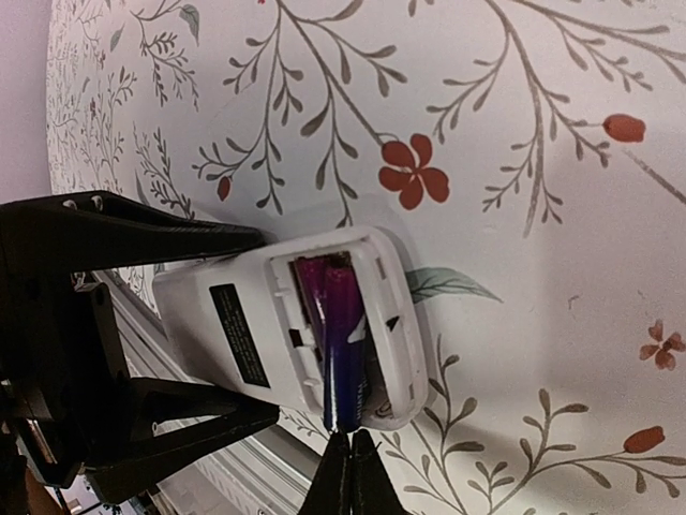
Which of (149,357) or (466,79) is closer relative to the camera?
(466,79)

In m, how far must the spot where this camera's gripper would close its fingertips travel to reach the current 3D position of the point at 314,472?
0.079

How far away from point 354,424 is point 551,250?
6.4 centimetres

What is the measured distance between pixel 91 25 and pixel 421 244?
0.320 m

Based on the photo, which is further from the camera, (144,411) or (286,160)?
(144,411)

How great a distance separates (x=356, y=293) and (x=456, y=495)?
0.080 m

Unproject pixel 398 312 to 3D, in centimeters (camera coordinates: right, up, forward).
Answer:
(1.2, -1.3, 8.4)

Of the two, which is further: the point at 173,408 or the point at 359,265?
the point at 173,408

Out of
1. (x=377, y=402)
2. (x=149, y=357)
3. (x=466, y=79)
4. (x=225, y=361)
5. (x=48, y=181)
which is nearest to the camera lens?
(x=466, y=79)

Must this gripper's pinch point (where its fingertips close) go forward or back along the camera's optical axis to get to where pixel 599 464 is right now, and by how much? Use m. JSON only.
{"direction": "back", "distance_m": 0.026}

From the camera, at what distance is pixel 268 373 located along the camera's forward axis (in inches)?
4.38

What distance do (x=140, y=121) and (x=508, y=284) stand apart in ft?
0.626

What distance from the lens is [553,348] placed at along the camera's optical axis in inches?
2.79

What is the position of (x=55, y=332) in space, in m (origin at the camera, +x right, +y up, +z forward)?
(-0.097, -0.026, 0.094)

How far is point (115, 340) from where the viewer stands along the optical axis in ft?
0.463

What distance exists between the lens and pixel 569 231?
64 mm

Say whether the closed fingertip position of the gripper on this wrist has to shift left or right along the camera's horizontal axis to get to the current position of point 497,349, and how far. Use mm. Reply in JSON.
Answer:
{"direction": "right", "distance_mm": 35}

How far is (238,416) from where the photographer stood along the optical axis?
0.123 metres

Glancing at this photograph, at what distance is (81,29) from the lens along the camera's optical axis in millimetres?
231

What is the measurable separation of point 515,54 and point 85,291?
161 mm

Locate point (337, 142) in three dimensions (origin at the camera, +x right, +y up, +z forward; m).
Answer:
(-0.002, 0.030, 0.094)

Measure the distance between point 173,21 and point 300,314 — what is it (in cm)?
14.3

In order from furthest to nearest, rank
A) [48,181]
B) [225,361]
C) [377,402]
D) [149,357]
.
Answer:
[48,181], [149,357], [225,361], [377,402]

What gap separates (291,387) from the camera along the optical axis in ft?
0.346

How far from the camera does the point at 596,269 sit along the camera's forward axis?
6.2 centimetres

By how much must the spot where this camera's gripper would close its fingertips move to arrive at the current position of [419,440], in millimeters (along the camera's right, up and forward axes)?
(22, -5, 9)

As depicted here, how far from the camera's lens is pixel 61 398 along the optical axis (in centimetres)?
9.1
